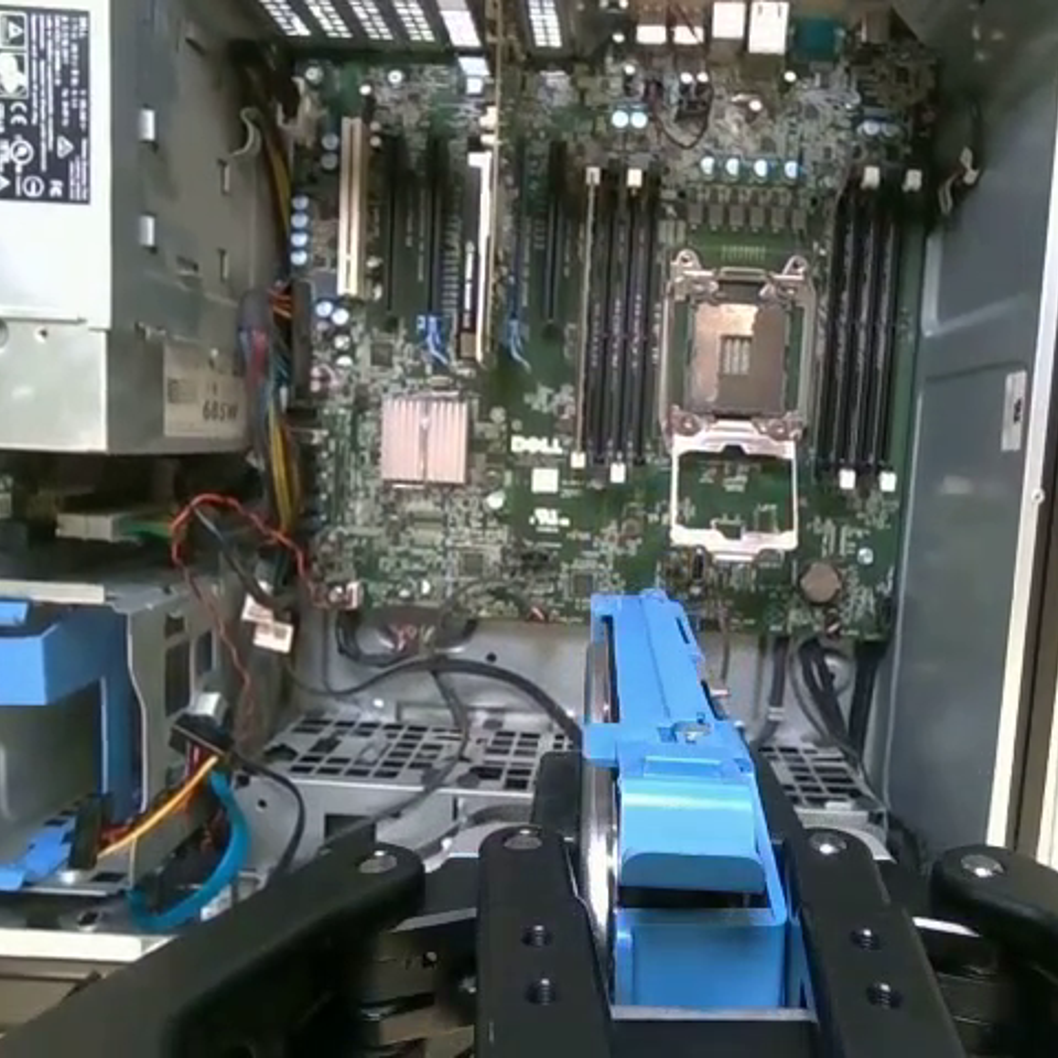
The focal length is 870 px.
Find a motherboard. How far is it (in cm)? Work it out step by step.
Position in the image: (607, 287)
Opposite edges: (295, 292), (915, 326)
Size in the image = √((915 − 295)² + (326 − 292)²) = 621 px
Physical size ≈ 31.2 cm
Depth = focal length × physical size ÷ size in the image = 870 × 31.2 ÷ 621 = 43.7 cm
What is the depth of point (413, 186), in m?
0.44
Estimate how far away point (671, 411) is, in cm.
44.2
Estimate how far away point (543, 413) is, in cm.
44.8
